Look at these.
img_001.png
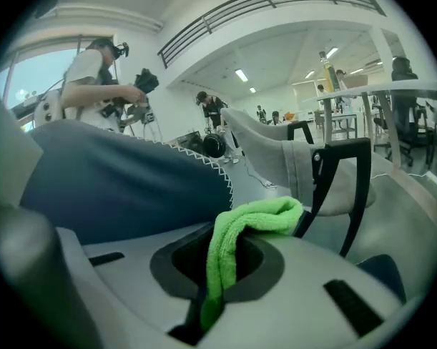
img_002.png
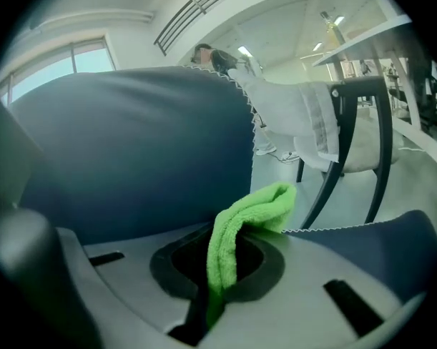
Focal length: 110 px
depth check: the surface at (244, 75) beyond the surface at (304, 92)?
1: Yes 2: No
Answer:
1
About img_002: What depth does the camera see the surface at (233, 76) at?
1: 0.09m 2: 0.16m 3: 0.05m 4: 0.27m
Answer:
4
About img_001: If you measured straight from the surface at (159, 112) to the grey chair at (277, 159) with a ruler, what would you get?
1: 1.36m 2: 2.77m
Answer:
2
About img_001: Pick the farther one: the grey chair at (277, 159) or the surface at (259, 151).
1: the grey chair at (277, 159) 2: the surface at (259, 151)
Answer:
2
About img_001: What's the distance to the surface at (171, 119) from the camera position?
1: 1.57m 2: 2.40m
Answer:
2
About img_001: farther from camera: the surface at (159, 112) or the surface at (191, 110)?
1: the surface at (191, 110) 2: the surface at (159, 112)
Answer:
1
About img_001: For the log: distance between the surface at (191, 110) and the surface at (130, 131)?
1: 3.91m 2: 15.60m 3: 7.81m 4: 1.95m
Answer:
4
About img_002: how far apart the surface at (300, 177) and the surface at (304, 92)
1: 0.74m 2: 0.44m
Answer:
1
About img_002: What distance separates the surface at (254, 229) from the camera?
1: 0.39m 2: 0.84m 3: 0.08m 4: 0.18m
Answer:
3
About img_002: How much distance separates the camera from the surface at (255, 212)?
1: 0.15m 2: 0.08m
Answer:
2
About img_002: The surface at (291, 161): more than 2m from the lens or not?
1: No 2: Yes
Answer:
1
